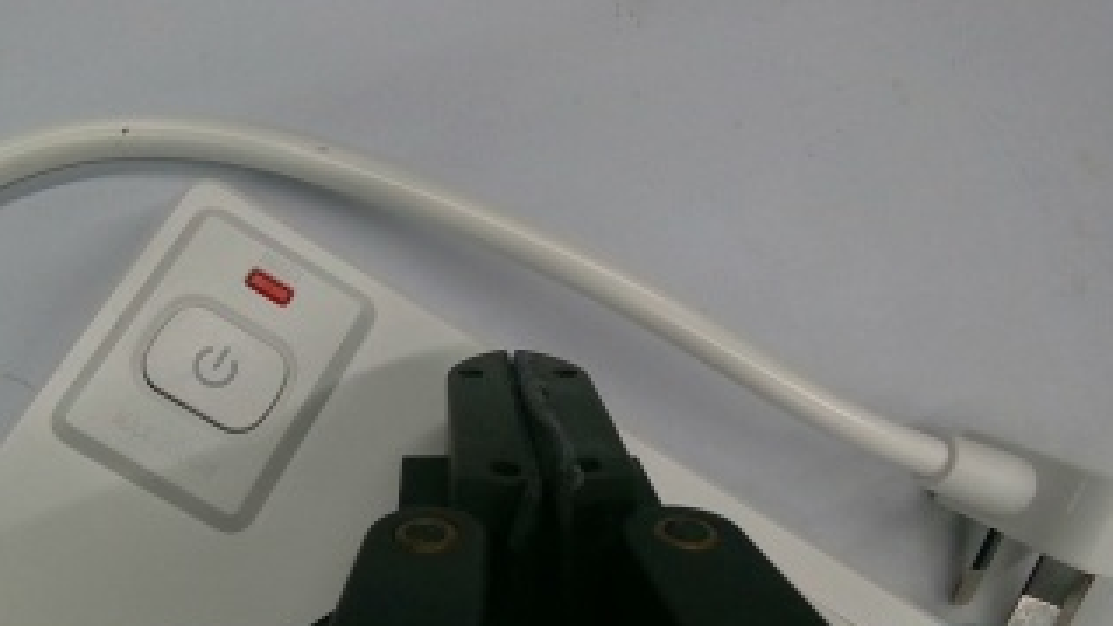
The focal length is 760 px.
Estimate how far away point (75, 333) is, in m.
0.12
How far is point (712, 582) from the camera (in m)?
0.07
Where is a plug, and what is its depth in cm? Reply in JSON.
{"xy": [1104, 526], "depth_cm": 12.4}
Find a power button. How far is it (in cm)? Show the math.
Location: (215, 368)
Edge pixels: (159, 335), (273, 403)
Span in the image = √((273 - 159)² + (403 - 335)²) = 133 px
Actual span ≈ 1.8 cm
Distance = focal length · actual span / span in the image = 760 · 1.8 / 133 = 10.3 cm
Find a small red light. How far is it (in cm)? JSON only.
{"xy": [271, 285], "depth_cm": 10.7}
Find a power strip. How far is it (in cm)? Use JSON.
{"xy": [183, 491], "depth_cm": 9.9}
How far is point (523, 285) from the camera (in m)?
0.14
